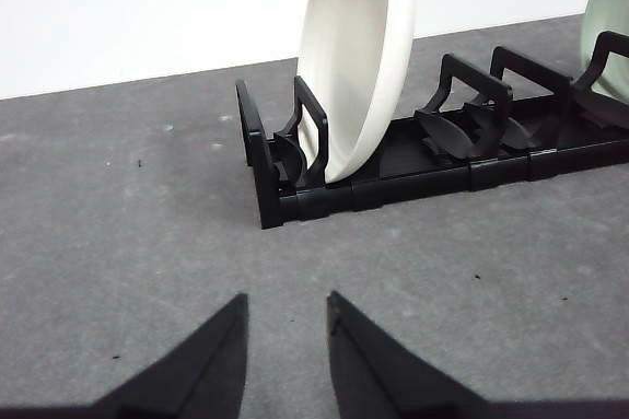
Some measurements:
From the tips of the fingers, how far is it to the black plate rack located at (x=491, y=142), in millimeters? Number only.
298
